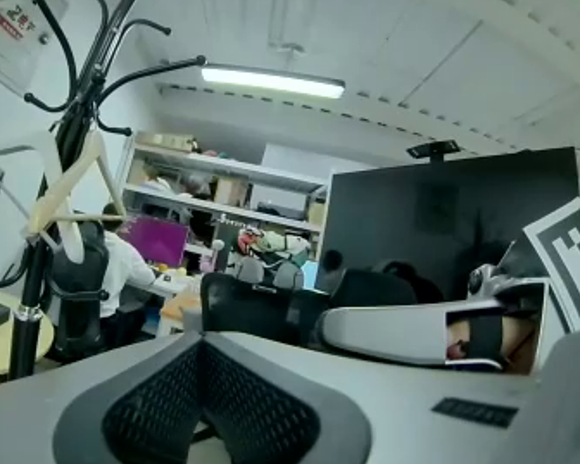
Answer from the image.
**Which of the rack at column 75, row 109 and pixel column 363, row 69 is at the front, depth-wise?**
rack at column 75, row 109

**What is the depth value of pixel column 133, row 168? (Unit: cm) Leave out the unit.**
219

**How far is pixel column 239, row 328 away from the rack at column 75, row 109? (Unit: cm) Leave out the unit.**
108

